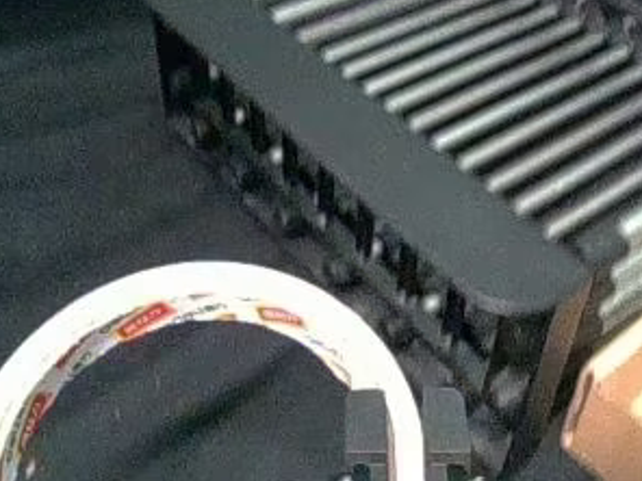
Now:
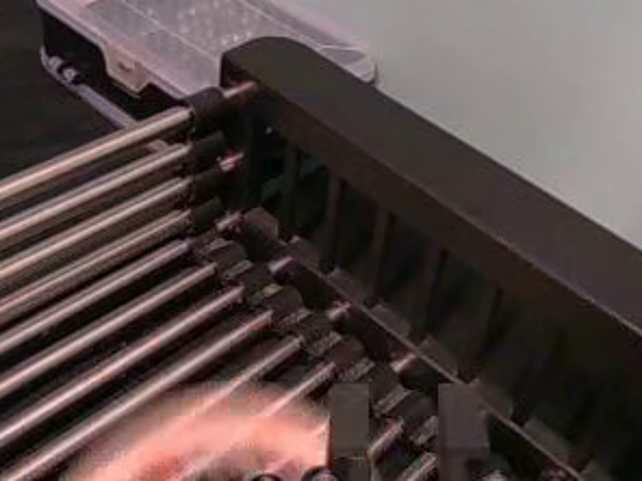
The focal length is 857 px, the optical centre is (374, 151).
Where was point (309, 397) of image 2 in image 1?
[616, 68]
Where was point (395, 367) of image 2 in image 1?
out of view
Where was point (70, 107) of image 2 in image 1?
out of view
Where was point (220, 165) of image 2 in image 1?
out of view
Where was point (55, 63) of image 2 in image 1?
out of view
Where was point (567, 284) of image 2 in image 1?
out of view
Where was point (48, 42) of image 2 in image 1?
out of view
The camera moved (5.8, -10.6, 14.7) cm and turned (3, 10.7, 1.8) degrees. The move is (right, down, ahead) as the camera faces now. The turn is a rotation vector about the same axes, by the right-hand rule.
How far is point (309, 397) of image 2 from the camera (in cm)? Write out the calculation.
Same point in image 1: (616, 68)
Lens distortion: small
Without the rotation = (616, 68) rotated by (-3, -10.7, -1.8) degrees = (448, 110)
Disparity in y = 110 - 397 = -287 px
Pixels from centre = 110 - 151 = -41 px
Depth = (focal length * move down - pixels from centre * move ahead) / disparity = (857 * (-10.6) - (-41) * 14.7) / (-287) = (-9084.2 - (-602.7)) / (-287) = -8481.5 / (-287) = 29.6 cm
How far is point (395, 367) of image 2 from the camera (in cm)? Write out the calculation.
Same point in image 1: out of view, so can't triangulate
Depth: about 29.9 cm
